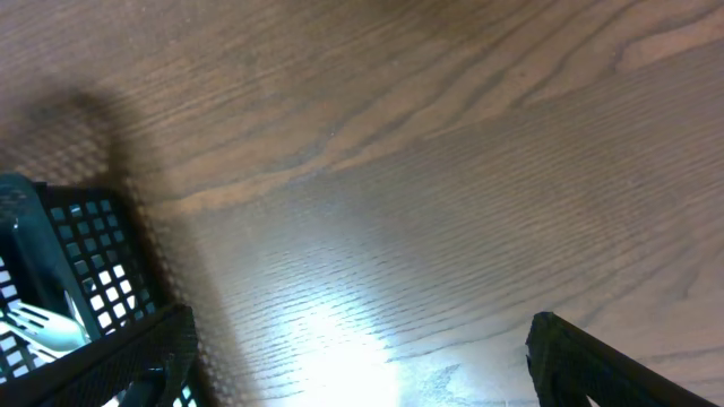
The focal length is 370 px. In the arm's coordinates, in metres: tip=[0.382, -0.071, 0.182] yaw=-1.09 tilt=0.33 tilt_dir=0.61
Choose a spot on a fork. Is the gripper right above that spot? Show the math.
Fork: at (49, 329)
Going straight down, the gripper lands at: (371, 222)
Offset right in the picture: about -0.252 m
Offset up in the picture: about -0.084 m
Picture right, in the arm's axes = (cos(yaw), sin(yaw)) = (cos(-1.09), sin(-1.09)) = (0.462, -0.887)
Picture up, in the arm's axes = (-sin(yaw), cos(yaw)) = (0.887, 0.462)
Move = offset right * picture right + offset up * picture up = -0.252 * (0.462, -0.887) + (-0.084) * (0.887, 0.462) = (-0.191, 0.185) m
New position = tip + move = (0.382, -0.071) + (-0.191, 0.185) = (0.191, 0.114) m
Length of the move = sqrt((-0.191)^2 + 0.185^2) = 0.266 m
Lined up (within 0.02 m)? 0.266 >= 0.02, so no
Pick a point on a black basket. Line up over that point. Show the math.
Black basket: at (71, 248)
Going straight down, the gripper lands at: (371, 222)
Offset right in the picture: about -0.189 m
Offset up in the picture: about -0.008 m
Picture right, in the arm's axes = (cos(yaw), sin(yaw)) = (cos(-1.09), sin(-1.09)) = (0.462, -0.887)
Picture up, in the arm's axes = (-sin(yaw), cos(yaw)) = (0.887, 0.462)
Move = offset right * picture right + offset up * picture up = -0.189 * (0.462, -0.887) + (-0.008) * (0.887, 0.462) = (-0.094, 0.164) m
New position = tip + move = (0.382, -0.071) + (-0.094, 0.164) = (0.288, 0.093) m
Length of the move = sqrt((-0.094)^2 + 0.164^2) = 0.189 m
Lined up before moving (within 0.02 m)? 0.189 >= 0.02, so no
